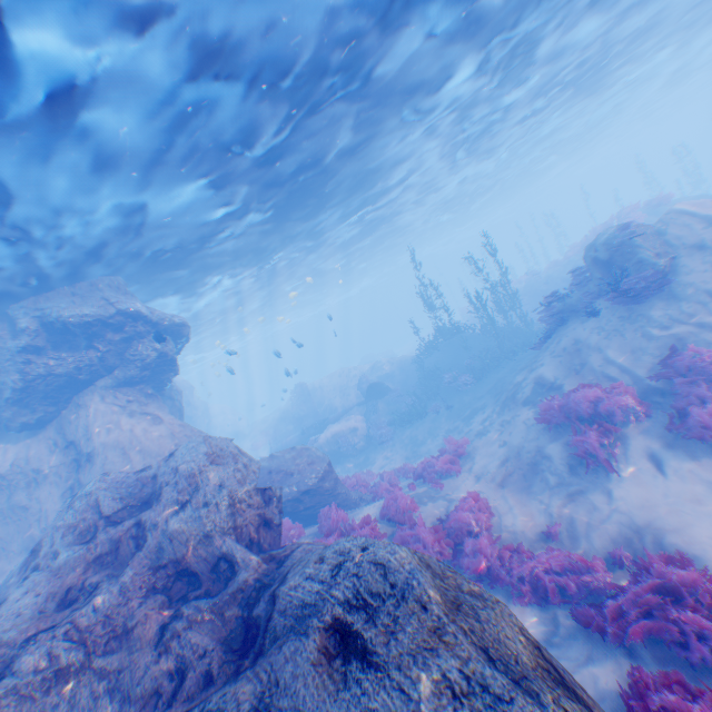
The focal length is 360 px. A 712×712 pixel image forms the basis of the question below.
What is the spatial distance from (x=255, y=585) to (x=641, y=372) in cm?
1133

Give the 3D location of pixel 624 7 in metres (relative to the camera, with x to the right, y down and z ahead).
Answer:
(11.55, -14.99, 15.30)

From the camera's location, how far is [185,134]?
31.8 ft

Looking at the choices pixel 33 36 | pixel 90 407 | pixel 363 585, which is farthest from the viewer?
pixel 90 407

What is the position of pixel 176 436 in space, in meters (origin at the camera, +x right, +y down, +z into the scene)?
(-6.83, 3.07, 13.53)

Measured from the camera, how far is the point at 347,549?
4434mm

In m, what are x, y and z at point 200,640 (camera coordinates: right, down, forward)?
(-2.28, 4.17, 5.22)

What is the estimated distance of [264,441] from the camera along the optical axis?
33.7 metres

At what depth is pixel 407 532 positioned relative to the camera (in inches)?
348

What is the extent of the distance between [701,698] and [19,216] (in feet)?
52.1

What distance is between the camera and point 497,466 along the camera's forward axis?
11328mm

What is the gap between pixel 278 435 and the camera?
33625 millimetres

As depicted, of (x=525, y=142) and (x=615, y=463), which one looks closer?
(x=615, y=463)

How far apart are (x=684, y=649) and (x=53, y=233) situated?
656 inches

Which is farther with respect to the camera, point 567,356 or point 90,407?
point 90,407

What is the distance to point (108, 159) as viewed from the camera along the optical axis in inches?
363

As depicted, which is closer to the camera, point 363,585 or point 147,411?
point 363,585

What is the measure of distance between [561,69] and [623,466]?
66.5 ft

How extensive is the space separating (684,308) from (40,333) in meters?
21.4

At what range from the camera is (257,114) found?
34.0ft

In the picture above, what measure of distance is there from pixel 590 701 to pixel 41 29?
38.5ft

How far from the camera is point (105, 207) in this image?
35.8ft

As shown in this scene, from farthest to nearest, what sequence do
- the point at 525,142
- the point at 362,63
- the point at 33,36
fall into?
the point at 525,142
the point at 362,63
the point at 33,36
